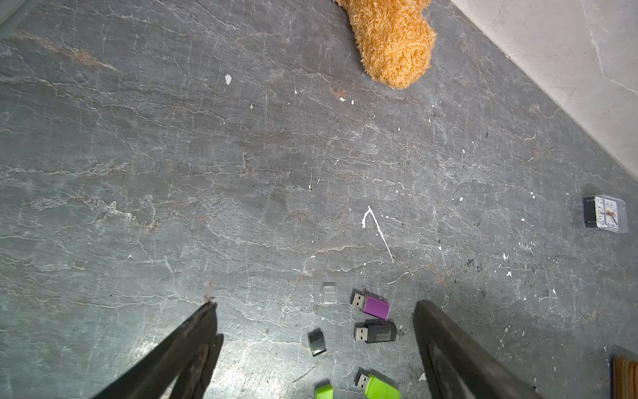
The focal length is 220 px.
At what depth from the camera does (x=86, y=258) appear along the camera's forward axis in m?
0.171

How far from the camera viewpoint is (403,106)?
0.304 m

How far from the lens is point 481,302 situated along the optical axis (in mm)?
305

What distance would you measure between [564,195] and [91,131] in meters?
0.687

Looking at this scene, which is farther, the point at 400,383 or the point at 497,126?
the point at 497,126

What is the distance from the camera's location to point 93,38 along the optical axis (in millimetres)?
193

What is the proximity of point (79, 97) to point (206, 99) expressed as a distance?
0.095 m

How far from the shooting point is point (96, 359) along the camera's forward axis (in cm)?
16.6

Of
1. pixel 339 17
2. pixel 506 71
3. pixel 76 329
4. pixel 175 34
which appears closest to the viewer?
pixel 76 329

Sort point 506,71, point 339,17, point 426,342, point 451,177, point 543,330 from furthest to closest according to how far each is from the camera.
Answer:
point 506,71, point 543,330, point 451,177, point 339,17, point 426,342

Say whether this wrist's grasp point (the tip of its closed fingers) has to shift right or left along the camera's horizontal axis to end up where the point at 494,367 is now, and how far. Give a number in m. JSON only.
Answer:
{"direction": "right", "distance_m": 0.050}

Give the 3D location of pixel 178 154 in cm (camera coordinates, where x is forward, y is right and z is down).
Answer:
(20.3, -12.6, -3.1)

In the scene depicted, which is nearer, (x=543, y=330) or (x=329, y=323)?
(x=329, y=323)

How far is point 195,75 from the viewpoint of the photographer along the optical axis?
0.217m

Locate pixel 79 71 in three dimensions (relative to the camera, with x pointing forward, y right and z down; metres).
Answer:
(0.186, -0.199, -0.093)

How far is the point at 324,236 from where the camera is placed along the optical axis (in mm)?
239

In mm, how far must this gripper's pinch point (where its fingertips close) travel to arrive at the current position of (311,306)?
142

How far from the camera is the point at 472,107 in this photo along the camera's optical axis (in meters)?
0.356

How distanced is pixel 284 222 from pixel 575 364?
51.7 cm

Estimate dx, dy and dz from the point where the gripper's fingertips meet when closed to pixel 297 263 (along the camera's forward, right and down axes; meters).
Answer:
(0.130, -0.020, 0.018)

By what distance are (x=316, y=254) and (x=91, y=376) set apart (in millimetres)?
191

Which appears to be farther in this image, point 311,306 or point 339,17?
point 339,17

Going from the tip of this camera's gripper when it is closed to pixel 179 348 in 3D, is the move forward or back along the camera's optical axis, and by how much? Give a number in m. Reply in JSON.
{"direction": "back", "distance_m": 0.025}

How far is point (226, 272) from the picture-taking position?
203 mm

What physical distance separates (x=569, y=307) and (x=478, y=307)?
21.5 cm

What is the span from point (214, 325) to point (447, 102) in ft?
1.261

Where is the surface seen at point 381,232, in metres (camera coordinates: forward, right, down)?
(0.265, 0.076, 0.046)
